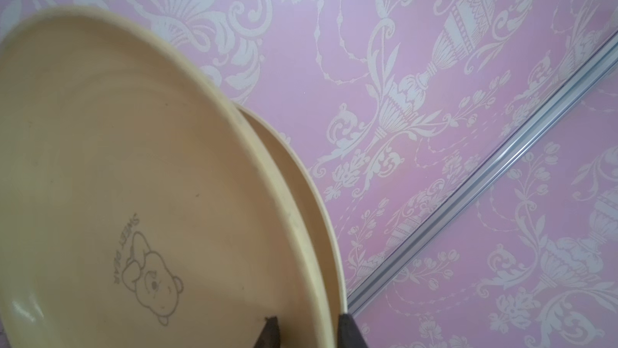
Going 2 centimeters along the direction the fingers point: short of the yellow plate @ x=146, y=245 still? yep
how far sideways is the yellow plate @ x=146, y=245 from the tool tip left by 7.9 centimeters
